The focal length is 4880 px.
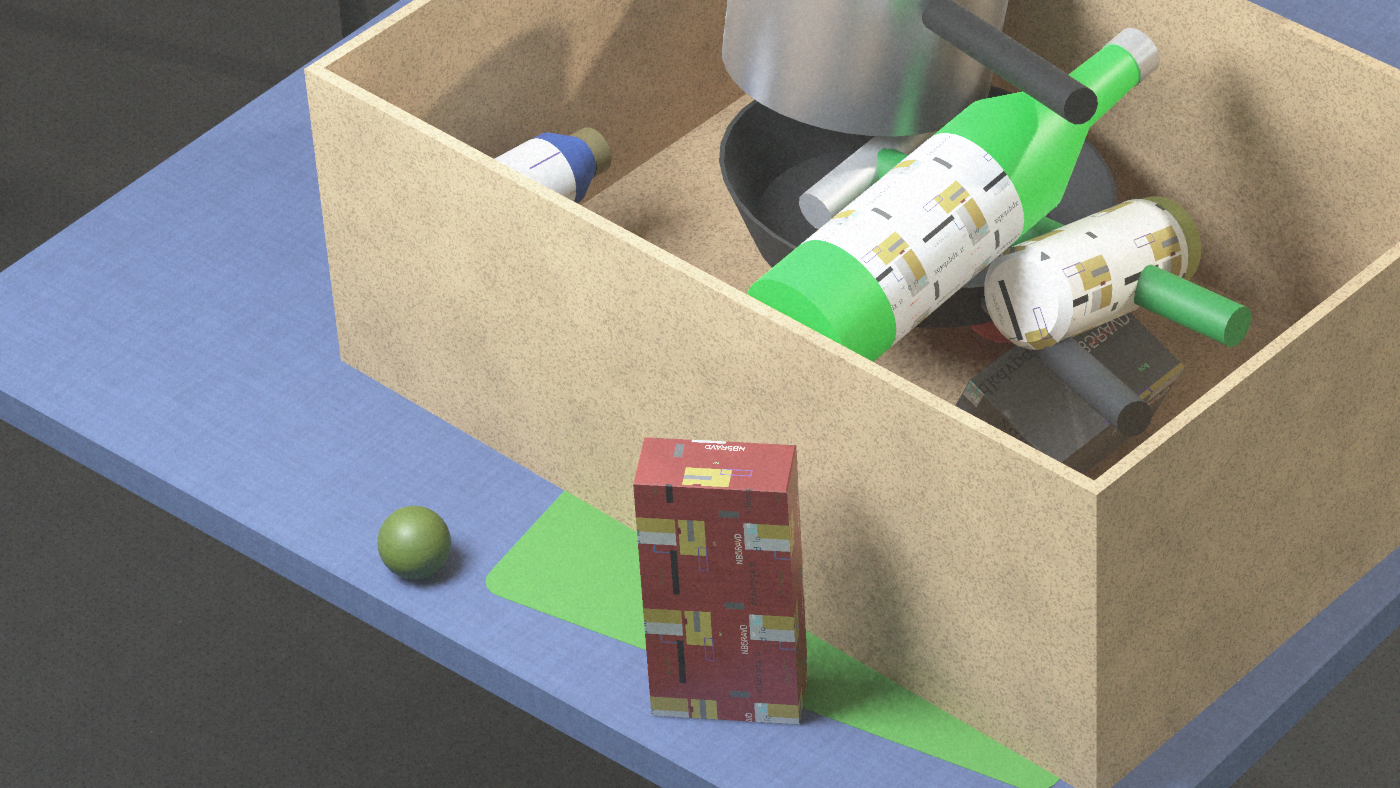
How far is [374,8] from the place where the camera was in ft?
15.723

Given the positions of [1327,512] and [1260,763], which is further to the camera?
[1260,763]

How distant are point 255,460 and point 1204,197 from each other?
0.597 meters

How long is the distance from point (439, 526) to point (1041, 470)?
0.426 metres

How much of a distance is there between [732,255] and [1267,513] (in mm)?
500

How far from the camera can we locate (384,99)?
9.553 feet

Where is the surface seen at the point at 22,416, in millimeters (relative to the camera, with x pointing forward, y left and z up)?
(2994, 416, -14)

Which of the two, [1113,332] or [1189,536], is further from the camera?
[1113,332]

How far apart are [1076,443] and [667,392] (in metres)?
0.240

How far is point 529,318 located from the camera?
282.3 cm

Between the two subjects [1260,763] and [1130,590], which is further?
[1260,763]

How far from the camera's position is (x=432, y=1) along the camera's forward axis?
2.907m

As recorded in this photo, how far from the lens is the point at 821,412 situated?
266.4 centimetres

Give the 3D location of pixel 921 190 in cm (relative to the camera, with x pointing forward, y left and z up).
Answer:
(271.4, -12.3, 11.3)

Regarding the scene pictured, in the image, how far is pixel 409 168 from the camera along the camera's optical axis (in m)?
2.832

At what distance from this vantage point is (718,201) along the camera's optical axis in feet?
10.163

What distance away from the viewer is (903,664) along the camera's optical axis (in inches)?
107.57
